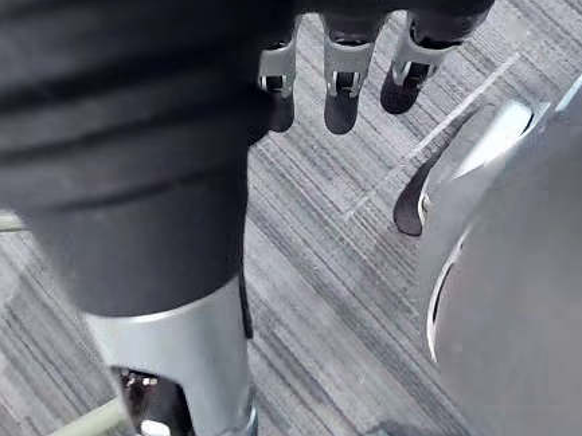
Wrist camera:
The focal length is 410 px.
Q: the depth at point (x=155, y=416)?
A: 63 millimeters
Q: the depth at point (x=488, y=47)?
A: 551 millimeters
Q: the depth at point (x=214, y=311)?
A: 62 millimeters
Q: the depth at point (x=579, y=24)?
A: 524 millimeters
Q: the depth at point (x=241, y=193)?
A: 61 millimeters
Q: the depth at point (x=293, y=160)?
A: 615 millimeters
